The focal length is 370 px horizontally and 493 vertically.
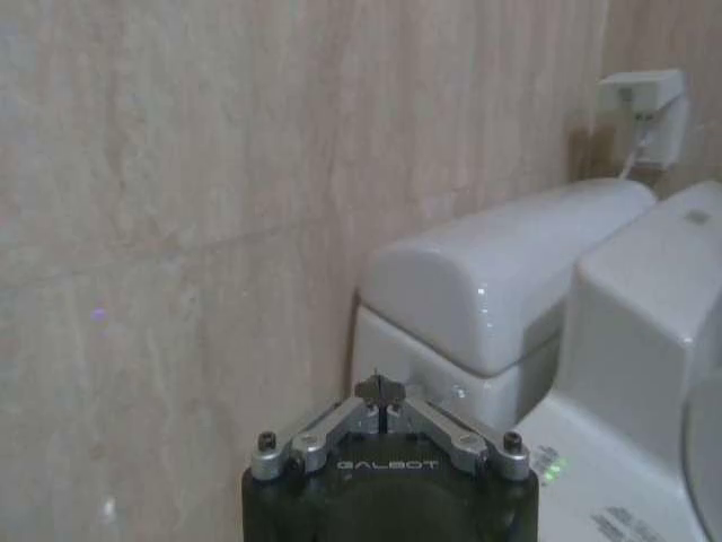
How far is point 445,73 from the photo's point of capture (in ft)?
1.407

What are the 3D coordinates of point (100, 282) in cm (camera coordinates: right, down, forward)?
(-16.9, 0.2, 23.2)

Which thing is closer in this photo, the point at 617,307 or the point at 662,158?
the point at 617,307

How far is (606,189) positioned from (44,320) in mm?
556

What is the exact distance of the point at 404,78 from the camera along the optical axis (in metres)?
0.388

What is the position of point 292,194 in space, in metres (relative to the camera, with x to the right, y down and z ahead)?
(-0.063, -0.055, 0.318)

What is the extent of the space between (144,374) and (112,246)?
69mm

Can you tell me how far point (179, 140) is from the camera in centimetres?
25.3

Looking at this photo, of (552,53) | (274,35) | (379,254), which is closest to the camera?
(274,35)

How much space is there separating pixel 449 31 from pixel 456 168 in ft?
0.398

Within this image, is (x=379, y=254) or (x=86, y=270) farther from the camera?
(x=379, y=254)

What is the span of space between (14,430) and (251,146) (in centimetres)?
19.9

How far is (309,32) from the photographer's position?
0.308 metres

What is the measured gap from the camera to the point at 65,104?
212 mm

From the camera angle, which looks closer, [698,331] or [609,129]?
[698,331]

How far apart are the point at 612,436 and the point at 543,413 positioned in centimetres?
4.0

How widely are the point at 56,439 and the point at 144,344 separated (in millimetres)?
62

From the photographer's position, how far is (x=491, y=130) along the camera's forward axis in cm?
50.8

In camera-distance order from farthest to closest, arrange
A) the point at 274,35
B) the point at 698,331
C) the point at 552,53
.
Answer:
the point at 552,53
the point at 274,35
the point at 698,331

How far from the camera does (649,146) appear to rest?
66.3cm

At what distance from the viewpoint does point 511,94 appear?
1.741 ft

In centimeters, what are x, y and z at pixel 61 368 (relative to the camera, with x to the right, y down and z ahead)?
(-18.7, 4.1, 22.3)

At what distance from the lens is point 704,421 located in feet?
0.631
